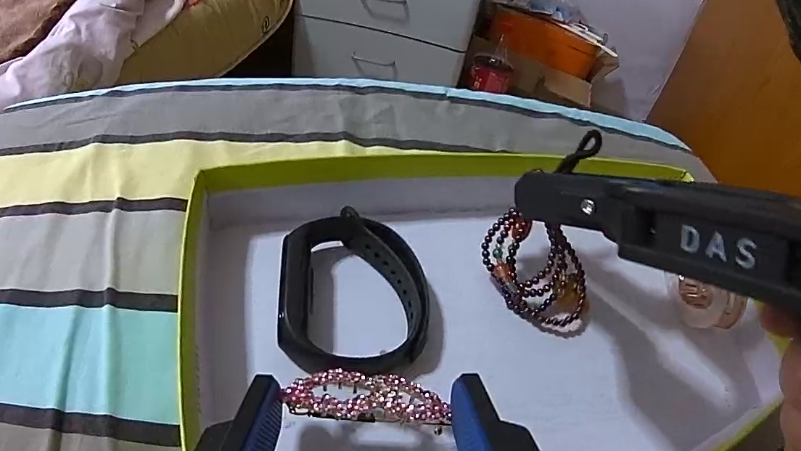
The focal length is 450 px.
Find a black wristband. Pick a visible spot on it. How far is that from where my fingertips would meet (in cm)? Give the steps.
Where the fingertips would meet: pixel (363, 386), depth ≈ 13.1 cm
Black wristband: pixel (372, 240), depth ≈ 17.1 cm
Forward = object depth − fingertip depth = 17.1 − 13.1 = 4.0 cm
Right of the fingertips ≈ 0.3 cm
Down from the fingertips ≈ -4.6 cm
Total distance = √(forward² + right² + down²) = √(4.0² + 0.3² + (-4.6)²) = 6.1 cm
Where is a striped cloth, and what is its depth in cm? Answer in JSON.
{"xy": [17, 359], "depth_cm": 13.4}
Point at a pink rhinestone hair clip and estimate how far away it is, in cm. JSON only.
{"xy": [384, 398], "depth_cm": 12.3}
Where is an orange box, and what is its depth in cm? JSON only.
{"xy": [534, 37], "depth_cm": 94.1}
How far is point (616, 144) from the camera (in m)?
0.281
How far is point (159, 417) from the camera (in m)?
0.134
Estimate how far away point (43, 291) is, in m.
0.154
